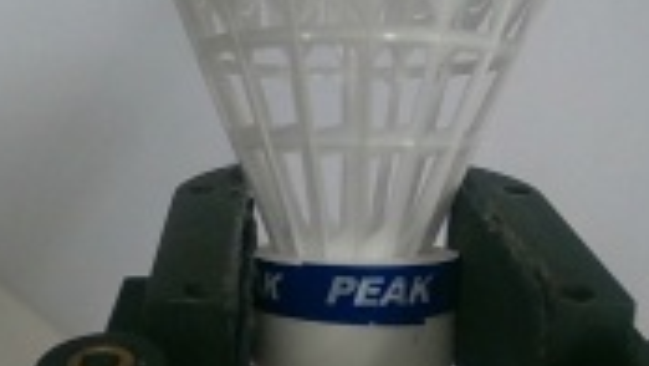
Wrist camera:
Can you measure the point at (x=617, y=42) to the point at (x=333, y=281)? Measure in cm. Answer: 26.2 centimeters.
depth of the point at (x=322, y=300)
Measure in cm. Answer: 8.3 centimeters.
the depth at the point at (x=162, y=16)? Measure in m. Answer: 0.318 meters.
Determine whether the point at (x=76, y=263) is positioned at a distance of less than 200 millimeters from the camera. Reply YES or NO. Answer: NO.
